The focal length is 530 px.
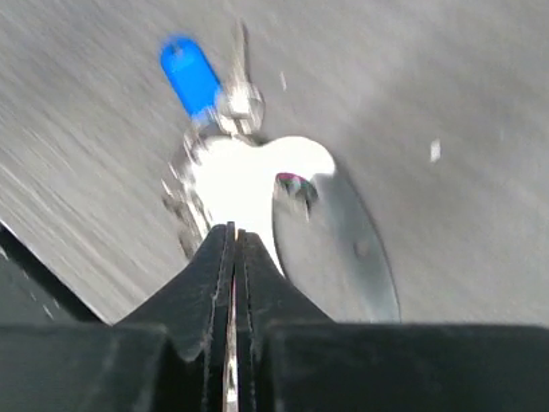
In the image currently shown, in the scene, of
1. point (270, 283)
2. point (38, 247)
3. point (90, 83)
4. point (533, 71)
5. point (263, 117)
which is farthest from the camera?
point (38, 247)

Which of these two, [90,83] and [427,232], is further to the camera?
[90,83]

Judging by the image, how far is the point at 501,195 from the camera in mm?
245

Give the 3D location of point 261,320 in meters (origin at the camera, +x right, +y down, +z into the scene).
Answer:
(-0.002, 0.018, 0.082)

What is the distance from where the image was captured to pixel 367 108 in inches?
9.97

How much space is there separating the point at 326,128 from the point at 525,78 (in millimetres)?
91

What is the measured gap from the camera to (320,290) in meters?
0.272

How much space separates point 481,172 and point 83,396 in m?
0.240

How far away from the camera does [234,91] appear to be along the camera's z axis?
0.267m

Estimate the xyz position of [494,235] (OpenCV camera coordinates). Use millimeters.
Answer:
(101, 13, 248)

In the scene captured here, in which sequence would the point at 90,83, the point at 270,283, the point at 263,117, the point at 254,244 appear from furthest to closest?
the point at 90,83 → the point at 263,117 → the point at 254,244 → the point at 270,283

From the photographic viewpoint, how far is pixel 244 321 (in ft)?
0.270

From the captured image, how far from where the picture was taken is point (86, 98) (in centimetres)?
28.8

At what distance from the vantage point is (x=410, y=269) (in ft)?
0.851

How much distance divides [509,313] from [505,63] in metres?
0.114

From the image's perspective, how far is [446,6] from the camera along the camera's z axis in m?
0.239

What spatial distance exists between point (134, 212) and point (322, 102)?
0.120 m

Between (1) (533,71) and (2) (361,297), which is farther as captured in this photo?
(2) (361,297)

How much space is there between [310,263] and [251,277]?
16.9 cm

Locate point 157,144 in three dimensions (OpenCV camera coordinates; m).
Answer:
(-0.064, -0.034, 0.282)

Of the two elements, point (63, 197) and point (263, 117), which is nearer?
point (263, 117)

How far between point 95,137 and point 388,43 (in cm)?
16.5

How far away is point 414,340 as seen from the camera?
0.035 metres
